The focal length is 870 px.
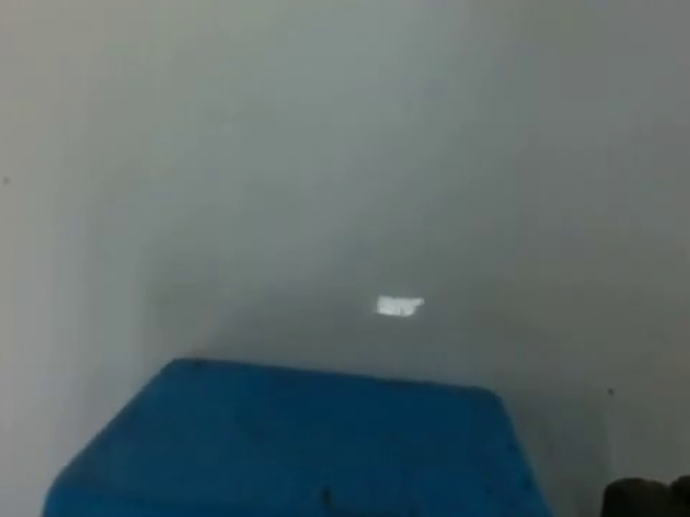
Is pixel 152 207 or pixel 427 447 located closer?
pixel 427 447

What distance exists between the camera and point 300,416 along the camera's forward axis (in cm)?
11.4

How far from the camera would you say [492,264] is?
0.134 m

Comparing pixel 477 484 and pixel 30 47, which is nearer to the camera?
pixel 477 484

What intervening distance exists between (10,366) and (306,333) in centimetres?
4.8

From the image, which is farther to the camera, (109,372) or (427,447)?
(109,372)

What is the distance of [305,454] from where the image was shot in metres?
0.099

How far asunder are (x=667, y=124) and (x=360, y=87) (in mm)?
45

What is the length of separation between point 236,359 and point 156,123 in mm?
38

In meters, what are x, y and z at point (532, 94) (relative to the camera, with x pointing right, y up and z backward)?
(0.027, 0.024, -0.131)

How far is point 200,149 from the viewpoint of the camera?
13.4 centimetres

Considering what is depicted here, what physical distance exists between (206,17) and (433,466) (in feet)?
0.244

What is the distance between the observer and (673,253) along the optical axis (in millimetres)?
132

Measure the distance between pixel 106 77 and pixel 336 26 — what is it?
3.5cm

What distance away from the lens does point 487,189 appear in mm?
132

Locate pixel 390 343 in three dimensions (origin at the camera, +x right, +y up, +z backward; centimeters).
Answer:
(0.7, -1.3, -13.6)

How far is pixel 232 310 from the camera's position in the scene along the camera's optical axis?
0.447ft

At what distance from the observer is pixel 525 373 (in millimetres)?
135

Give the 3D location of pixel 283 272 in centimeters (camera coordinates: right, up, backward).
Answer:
(-1.0, -0.2, -13.5)

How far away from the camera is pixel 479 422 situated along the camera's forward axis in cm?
11.9

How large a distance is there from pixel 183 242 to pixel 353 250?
0.087ft
